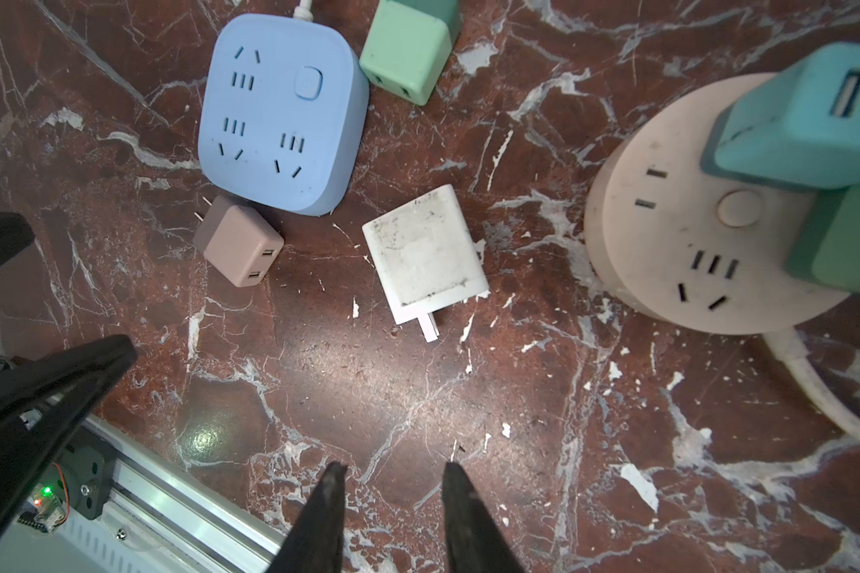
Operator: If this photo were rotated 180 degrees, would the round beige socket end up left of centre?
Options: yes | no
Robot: yes
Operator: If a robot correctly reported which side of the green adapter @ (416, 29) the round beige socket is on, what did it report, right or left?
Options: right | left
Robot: right
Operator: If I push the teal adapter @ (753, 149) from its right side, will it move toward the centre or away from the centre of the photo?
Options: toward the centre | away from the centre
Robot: toward the centre
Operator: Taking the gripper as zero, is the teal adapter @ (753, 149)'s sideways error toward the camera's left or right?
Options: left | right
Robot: right
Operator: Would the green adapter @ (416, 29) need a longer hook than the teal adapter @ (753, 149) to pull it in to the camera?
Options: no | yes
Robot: yes
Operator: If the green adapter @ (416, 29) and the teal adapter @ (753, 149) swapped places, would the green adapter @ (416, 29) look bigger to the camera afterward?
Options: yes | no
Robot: yes
